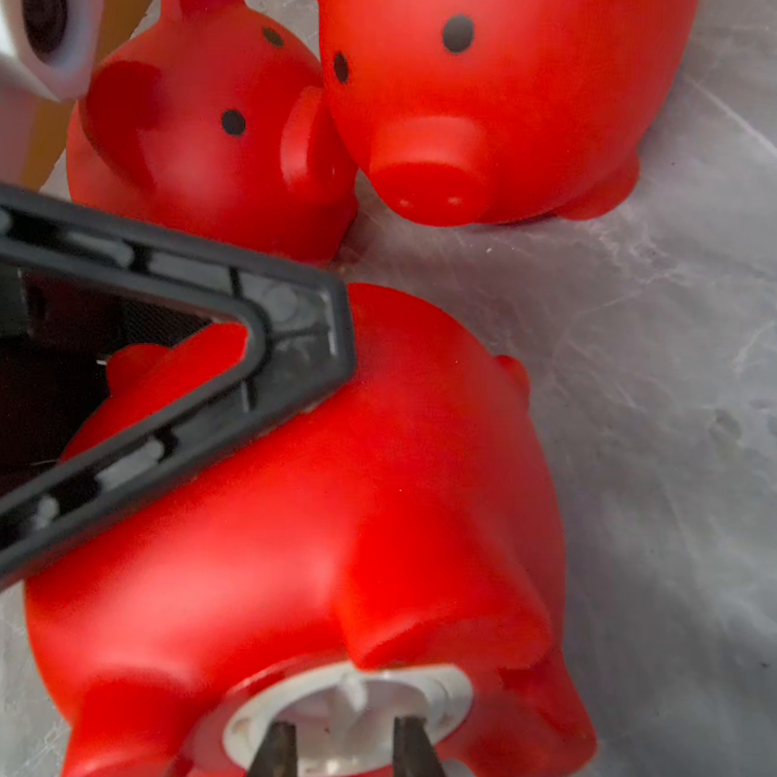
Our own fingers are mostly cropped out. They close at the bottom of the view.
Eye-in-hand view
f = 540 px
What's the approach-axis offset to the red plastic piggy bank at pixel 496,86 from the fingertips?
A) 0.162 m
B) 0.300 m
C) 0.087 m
C) 0.087 m
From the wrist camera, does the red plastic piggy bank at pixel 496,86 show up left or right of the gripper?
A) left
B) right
B) right
